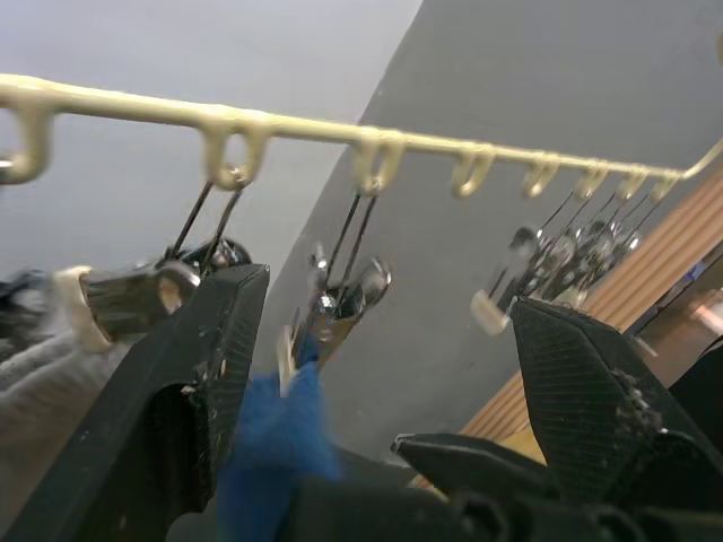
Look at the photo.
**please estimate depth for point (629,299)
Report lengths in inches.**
Roughly 16.0 inches

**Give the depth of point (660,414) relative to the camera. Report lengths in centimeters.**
Roughly 6.4 centimeters

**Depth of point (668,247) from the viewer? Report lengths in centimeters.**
Roughly 38.5 centimeters

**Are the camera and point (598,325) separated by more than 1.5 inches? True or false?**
True

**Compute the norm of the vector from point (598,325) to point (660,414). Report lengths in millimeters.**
Roughly 23 millimeters

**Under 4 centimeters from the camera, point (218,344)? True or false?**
False

